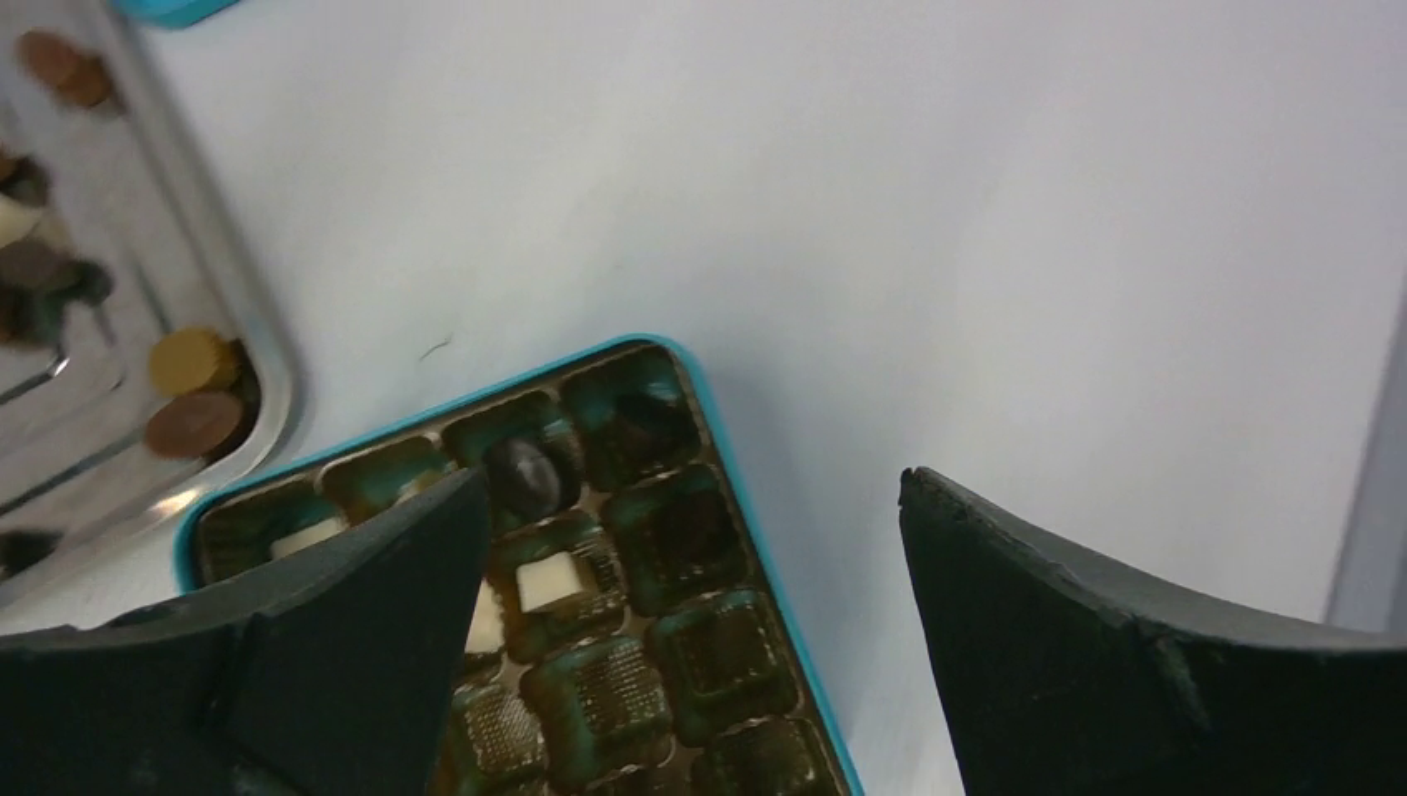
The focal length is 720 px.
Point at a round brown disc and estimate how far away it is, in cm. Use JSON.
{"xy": [198, 423], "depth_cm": 28.0}
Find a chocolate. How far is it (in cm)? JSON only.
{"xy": [525, 476], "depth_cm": 25.9}
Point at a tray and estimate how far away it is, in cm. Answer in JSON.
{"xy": [642, 692], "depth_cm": 25.8}
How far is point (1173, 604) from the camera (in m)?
0.078
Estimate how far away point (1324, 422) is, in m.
0.283
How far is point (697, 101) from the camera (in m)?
0.315
